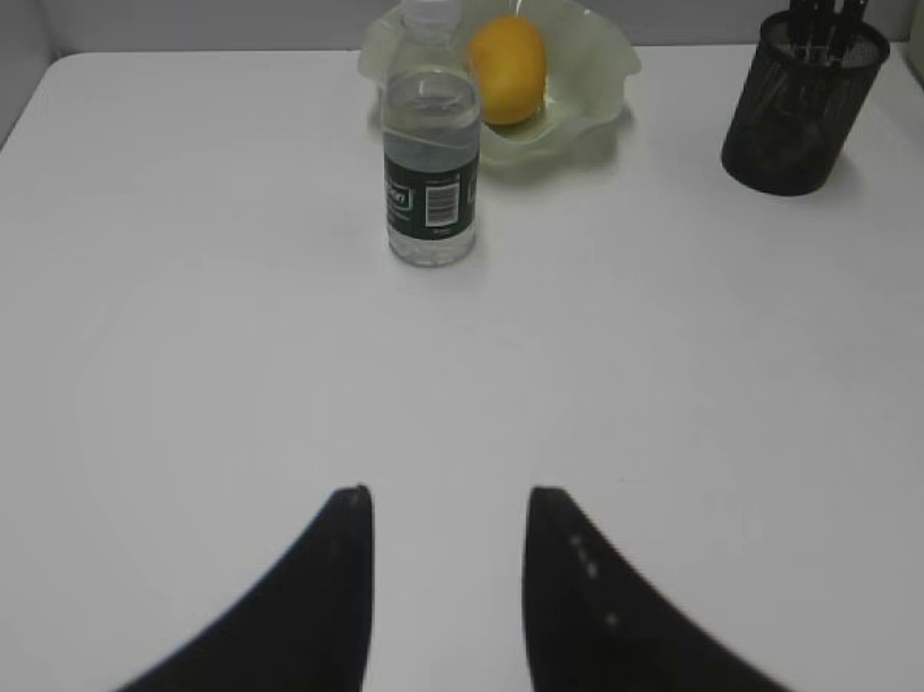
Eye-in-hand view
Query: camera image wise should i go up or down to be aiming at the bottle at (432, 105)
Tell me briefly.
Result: Nudge it up.
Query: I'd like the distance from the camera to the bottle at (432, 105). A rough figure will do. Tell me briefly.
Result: Around 42 centimeters.
